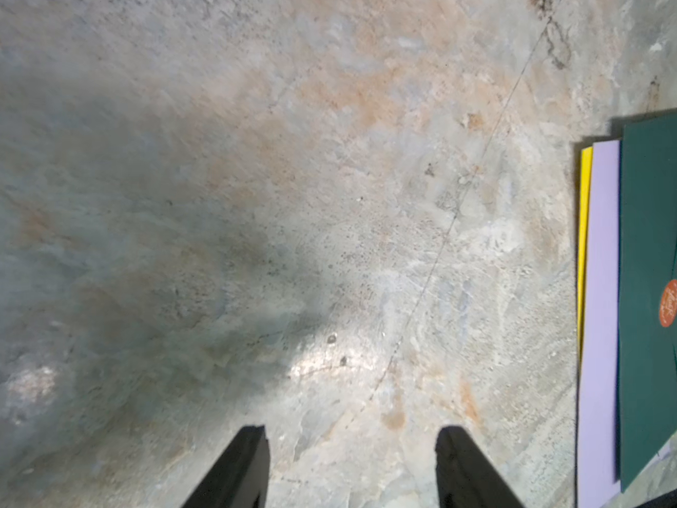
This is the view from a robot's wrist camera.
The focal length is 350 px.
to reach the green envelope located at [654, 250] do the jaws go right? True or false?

true

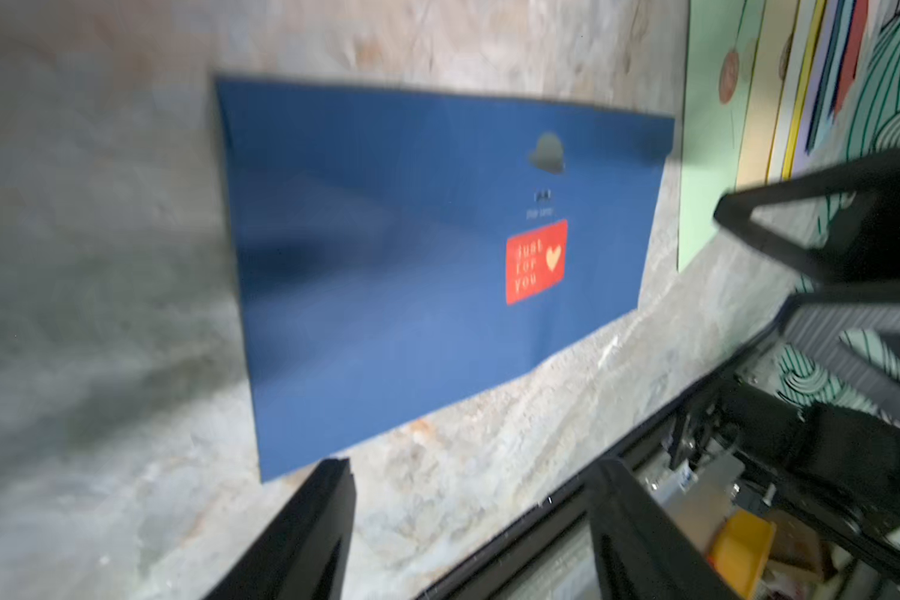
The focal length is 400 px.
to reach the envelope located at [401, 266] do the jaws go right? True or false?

false

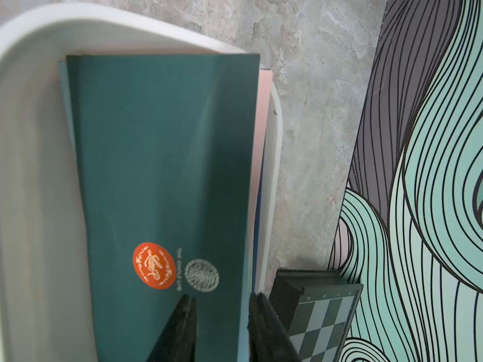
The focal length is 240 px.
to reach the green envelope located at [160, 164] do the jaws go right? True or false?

false

